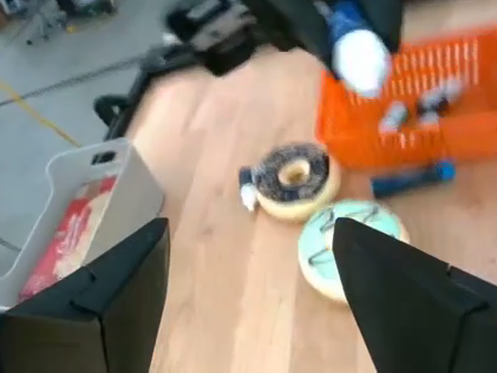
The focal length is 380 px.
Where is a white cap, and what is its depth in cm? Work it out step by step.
Position in the image: (360, 52)
Opposite edges: (333, 63), (390, 63)
Size in the image = 390 - 333 = 57 px
Actual size ≈ 2.0 cm
Distance = focal length × actual size / size in the image = 380 × 2.0 / 57 = 13.3 cm
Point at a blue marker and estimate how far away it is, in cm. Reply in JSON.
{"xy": [390, 184], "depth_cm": 31.7}
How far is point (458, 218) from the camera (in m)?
0.29
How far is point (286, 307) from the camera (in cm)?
30.9
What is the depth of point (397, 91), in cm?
38.5
